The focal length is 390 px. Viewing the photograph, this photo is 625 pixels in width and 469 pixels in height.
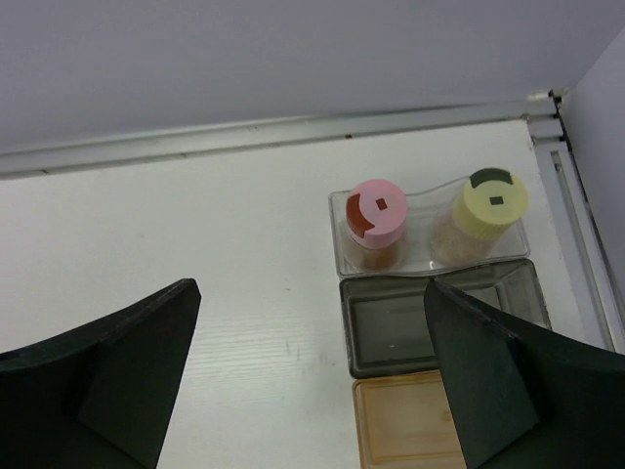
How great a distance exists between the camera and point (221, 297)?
395mm

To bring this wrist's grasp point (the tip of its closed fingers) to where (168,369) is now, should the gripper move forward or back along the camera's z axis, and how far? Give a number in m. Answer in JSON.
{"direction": "back", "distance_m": 0.029}

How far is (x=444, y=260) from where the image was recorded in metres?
0.361

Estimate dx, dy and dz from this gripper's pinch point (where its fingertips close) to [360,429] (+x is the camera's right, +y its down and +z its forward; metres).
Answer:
(0.039, 0.127, 0.140)

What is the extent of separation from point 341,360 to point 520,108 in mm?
352

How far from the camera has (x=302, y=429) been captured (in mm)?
348

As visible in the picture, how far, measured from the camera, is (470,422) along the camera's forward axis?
10.6cm

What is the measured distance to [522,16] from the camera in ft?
1.159

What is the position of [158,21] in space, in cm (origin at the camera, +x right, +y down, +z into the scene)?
(-13.1, -18.3, 33.1)

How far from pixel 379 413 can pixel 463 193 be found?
20.6cm

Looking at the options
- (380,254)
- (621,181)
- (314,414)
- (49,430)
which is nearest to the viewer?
(49,430)

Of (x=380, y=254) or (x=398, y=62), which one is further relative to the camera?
(x=398, y=62)

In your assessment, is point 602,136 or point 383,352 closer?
point 383,352

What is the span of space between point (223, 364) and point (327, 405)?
107 mm

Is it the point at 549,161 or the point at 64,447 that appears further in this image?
the point at 549,161

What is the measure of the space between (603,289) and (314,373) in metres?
0.296

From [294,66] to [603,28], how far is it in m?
0.304

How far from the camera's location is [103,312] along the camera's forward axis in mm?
404

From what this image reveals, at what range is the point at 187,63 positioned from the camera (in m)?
0.379

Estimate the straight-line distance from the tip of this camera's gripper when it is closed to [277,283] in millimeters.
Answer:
248

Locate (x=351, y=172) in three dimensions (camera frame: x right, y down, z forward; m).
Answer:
(0.046, -0.066, 0.423)

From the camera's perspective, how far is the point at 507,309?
1.170ft

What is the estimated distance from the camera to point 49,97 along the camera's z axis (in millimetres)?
409

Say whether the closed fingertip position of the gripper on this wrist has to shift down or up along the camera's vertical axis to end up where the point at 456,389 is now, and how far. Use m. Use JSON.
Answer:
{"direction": "down", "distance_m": 0.027}

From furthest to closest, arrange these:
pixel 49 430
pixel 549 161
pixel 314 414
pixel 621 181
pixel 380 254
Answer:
pixel 549 161 → pixel 621 181 → pixel 314 414 → pixel 380 254 → pixel 49 430

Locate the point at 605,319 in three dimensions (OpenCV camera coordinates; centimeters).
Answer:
(28.6, 8.4, 36.6)
